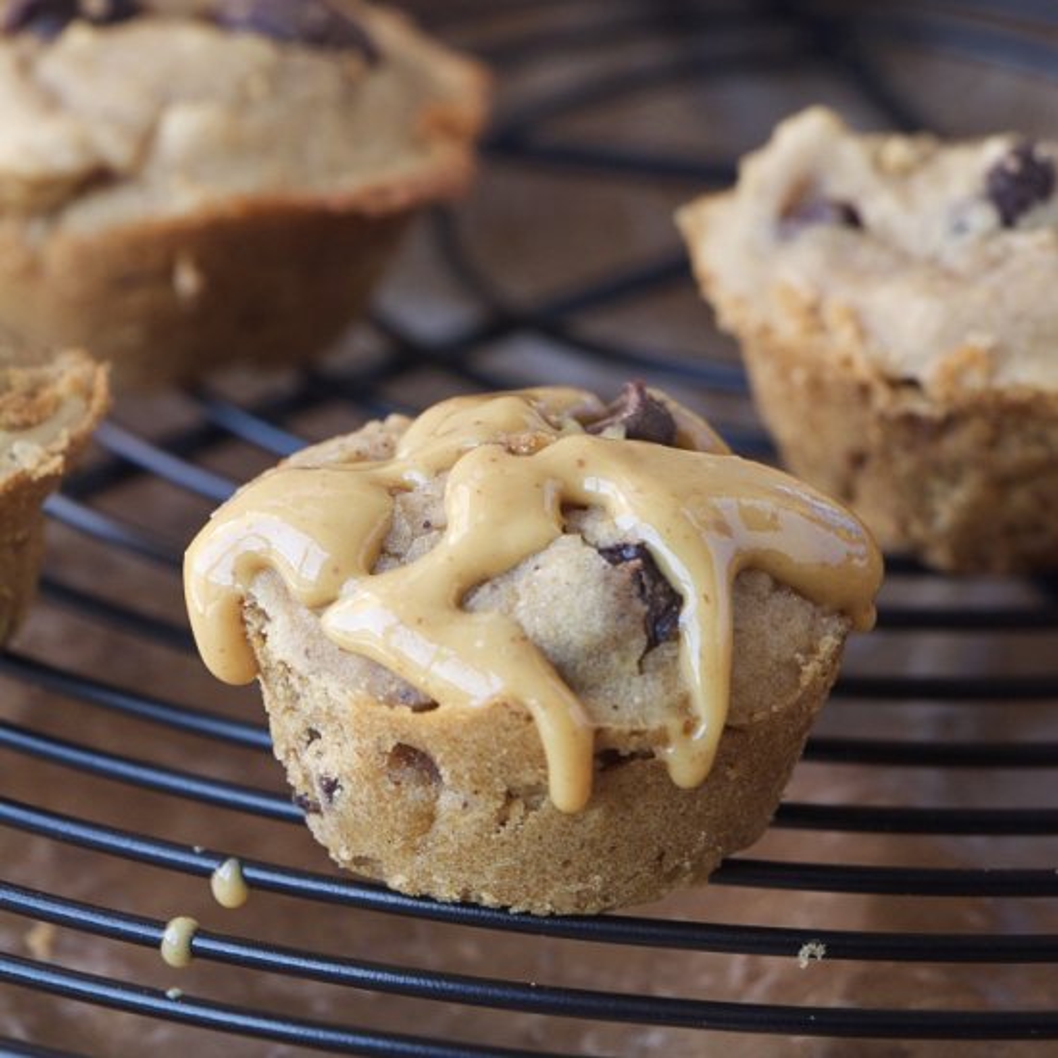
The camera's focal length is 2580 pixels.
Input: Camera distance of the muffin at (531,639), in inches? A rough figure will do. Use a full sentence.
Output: The distance between the lens and the muffin at (531,639) is 7in.
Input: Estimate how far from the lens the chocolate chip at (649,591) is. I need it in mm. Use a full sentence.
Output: The distance between the lens and the chocolate chip at (649,591) is 184mm.
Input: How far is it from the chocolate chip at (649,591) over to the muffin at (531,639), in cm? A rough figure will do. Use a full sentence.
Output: From the chocolate chip at (649,591) to the muffin at (531,639) it is 1cm.
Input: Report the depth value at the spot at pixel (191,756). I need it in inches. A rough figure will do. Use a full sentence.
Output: The z-distance from the camera to the spot at pixel (191,756) is 9in.
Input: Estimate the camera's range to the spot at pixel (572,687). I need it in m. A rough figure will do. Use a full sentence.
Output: The spot at pixel (572,687) appears at a camera distance of 0.18m.
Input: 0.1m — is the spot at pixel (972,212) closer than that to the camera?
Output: No.
